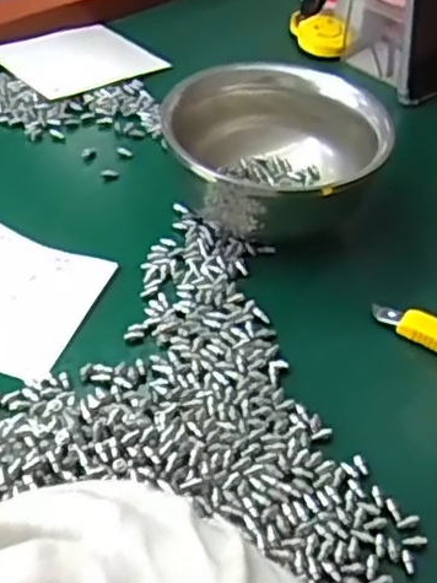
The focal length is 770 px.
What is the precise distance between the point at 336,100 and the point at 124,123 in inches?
6.23

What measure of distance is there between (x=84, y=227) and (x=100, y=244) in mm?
20

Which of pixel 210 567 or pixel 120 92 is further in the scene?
pixel 120 92

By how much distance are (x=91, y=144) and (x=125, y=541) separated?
1.166 feet

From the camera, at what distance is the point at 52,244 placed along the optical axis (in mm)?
443

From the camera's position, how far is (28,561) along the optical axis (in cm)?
19.2

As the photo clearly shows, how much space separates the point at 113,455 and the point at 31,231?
0.17 metres

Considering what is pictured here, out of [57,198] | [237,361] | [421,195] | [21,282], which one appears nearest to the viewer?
[237,361]

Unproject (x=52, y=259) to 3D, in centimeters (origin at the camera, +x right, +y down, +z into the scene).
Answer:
(-9.3, -1.8, 43.1)

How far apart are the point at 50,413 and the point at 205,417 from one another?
0.07m

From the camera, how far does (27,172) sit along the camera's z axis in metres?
0.49

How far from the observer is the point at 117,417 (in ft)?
1.14

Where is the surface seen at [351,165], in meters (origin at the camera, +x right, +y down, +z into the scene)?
(0.078, -0.074, 0.454)

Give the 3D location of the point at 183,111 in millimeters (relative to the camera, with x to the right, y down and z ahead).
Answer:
(-19, -100, 431)

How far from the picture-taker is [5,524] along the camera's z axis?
0.21m

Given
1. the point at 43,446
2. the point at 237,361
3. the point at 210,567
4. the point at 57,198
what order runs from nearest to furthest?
the point at 210,567
the point at 43,446
the point at 237,361
the point at 57,198

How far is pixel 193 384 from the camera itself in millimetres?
369

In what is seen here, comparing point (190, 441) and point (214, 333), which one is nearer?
point (190, 441)

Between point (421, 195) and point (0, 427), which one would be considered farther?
point (421, 195)

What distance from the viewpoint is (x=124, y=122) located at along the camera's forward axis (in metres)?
0.53

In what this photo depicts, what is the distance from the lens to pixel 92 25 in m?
0.63

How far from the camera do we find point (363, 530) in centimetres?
31.8

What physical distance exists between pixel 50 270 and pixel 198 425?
133mm
